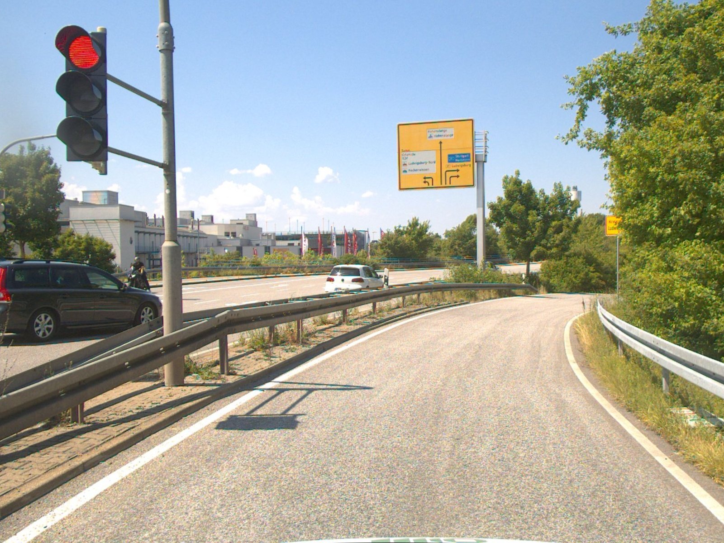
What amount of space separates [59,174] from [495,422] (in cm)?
4184

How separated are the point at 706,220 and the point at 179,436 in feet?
24.7

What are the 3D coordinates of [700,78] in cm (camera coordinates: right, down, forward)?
(470, -256, 997)

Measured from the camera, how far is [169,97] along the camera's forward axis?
8.63 m

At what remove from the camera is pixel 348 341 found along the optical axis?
14950mm

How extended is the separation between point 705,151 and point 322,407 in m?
5.86

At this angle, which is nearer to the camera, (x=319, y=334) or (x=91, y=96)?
(x=91, y=96)

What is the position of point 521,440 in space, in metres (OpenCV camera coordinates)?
(1.48, 1.49, 6.73)

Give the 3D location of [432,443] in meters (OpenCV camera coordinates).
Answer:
(0.63, 1.46, 6.51)

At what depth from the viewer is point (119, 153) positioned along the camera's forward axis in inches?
290

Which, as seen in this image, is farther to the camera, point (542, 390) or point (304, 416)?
point (542, 390)

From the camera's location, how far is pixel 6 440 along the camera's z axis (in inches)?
218

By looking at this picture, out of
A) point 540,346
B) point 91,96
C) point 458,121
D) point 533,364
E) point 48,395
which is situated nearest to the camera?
point 48,395

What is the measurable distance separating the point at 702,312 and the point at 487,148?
97.6ft

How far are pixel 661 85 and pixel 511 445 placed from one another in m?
7.71

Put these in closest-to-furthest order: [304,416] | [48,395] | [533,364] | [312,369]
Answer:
[48,395] → [304,416] → [312,369] → [533,364]

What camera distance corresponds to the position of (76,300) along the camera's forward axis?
14.6m

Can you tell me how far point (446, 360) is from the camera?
12405 millimetres

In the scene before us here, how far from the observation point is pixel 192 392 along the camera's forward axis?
27.5 feet

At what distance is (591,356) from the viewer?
39.0ft

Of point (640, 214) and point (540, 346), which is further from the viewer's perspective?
point (540, 346)

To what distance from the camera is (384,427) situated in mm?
7070

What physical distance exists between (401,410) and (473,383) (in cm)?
217
